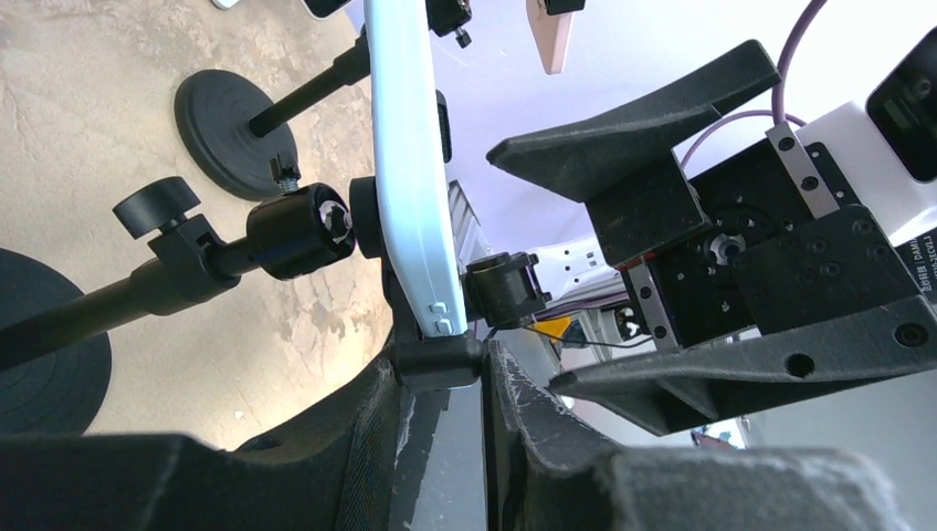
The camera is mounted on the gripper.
How far does the hand have to reach forward to get level with the stand @ [232, 126]? Reply in plain English. -> In the pointing direction, the distance still to close between the jaws and the stand @ [232, 126] is 0.262 m.
Does the end effector need a leftward or rightward shift to align with the stand @ [232, 126]? Reply in plain English. -> Aligning the TCP with the stand @ [232, 126] requires a shift to the left.
